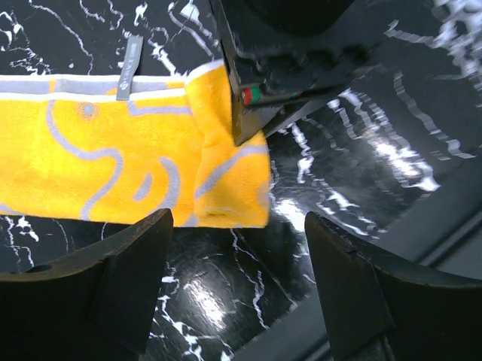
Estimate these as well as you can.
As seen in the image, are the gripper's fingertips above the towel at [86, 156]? No.
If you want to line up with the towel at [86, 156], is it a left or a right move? For the towel at [86, 156], it's left.
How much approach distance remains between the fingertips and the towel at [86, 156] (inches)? Around 3.7 inches forward.
